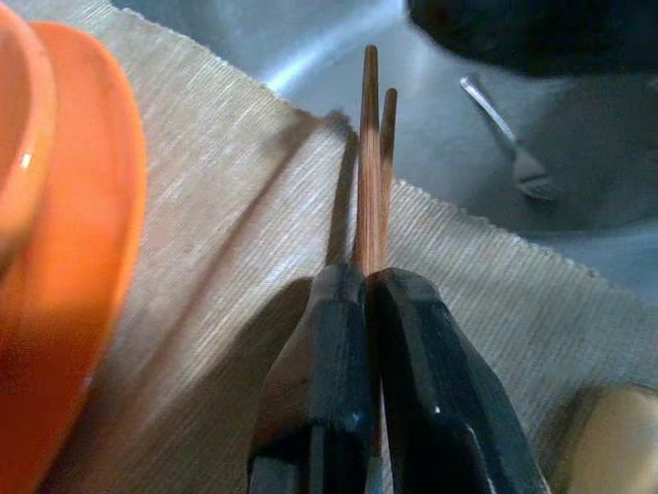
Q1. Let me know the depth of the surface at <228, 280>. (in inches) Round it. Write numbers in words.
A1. five inches

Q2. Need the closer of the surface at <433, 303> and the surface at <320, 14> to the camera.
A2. the surface at <433, 303>

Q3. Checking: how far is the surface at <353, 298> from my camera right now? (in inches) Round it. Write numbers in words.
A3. three inches

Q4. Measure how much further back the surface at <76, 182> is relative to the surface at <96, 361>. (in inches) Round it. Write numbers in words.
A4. one inch

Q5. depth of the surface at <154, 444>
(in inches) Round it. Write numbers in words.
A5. four inches

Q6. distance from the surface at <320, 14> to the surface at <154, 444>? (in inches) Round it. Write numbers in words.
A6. seventeen inches

